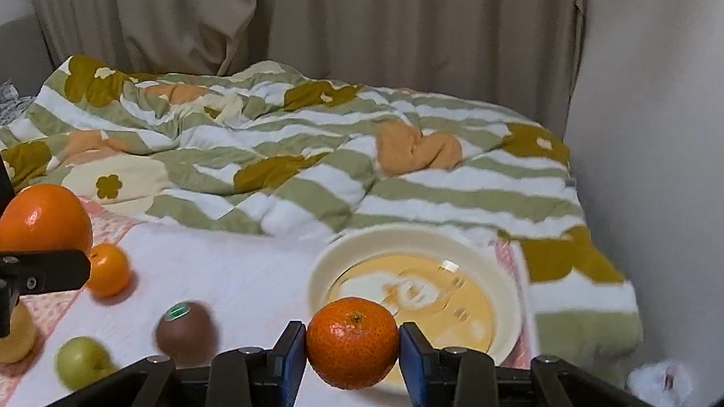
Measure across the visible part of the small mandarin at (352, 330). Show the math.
Physical size ≈ 3.2 cm
Opposite edges: (352, 296), (352, 390)
Size in the image = 390 - 296 = 94 px
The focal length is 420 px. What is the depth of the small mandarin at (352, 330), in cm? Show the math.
Distance from the camera = focal length × physical size / size in the image = 420 × 3.2 / 94 = 14.3 cm
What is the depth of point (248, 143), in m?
1.042
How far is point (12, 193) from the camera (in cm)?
81.6
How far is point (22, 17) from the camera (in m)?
1.162
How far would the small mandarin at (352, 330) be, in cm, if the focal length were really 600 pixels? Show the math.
Distance from the camera = focal length × physical size / size in the image = 600 × 3.2 / 94 = 20.4 cm
